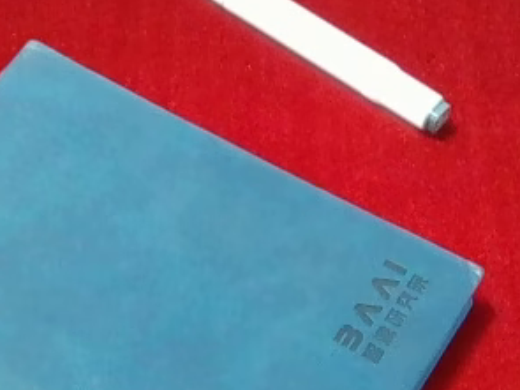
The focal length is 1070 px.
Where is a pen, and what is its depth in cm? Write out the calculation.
Pixel: (305, 36)
Edge pixels: (296, 53), (319, 15)
Apparent size = √((319 - 296)² + (53 - 15)²) = 44 px
Real size ≈ 1.9 cm
Depth = focal length × real size / apparent size = 1070 × 1.9 / 44 = 46.2 cm
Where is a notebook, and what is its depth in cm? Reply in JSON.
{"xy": [134, 327], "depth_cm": 38.2}
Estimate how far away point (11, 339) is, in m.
0.379
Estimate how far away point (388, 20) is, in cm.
48.8
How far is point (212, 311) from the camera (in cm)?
38.5
